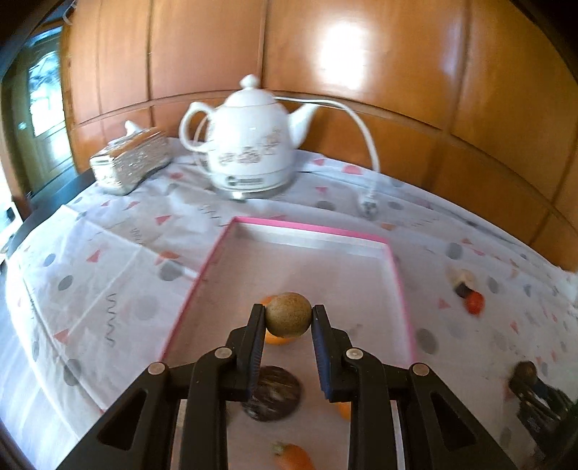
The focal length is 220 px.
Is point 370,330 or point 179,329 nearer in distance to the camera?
point 179,329

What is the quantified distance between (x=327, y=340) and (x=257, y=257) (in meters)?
0.17

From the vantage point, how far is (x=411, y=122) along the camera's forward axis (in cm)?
32.7

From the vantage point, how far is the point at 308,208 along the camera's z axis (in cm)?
30.7

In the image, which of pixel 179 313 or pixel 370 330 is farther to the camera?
pixel 370 330

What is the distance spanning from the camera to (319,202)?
348 millimetres

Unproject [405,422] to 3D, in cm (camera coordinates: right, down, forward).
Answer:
(4.1, 5.8, 5.0)

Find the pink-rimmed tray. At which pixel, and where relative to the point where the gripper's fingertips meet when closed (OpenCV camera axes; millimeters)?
[311, 227], offset (28, -63, 125)

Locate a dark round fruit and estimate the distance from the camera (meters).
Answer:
[272,392], 0.125 meters

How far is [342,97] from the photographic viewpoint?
1.125ft

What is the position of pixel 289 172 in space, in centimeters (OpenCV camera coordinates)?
(0.5, -13.7, 37.1)

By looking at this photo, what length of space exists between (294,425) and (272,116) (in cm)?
36.3

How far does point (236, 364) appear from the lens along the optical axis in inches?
2.90

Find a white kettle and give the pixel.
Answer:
[249,145]

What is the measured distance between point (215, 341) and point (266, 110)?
12.08 inches

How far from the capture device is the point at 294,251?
259 mm

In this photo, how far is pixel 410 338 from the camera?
154 millimetres

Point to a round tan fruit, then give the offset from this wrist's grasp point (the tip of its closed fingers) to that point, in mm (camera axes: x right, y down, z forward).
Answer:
(288, 315), offset (1, -3, -22)

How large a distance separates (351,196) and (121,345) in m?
0.40

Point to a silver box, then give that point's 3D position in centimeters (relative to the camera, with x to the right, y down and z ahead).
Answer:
(131, 161), at (-31.8, -18.4, 34.4)

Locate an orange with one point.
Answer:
[273,339]

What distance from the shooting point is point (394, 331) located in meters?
0.18
